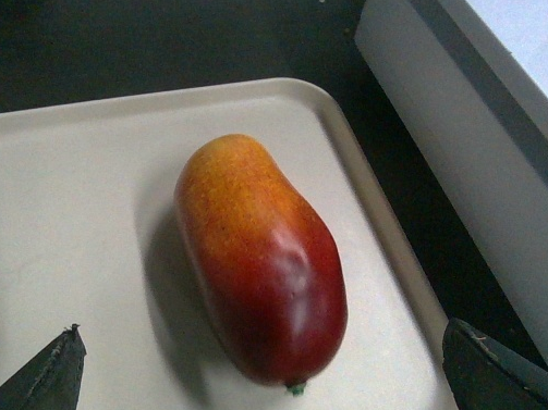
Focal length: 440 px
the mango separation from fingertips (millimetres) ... 63
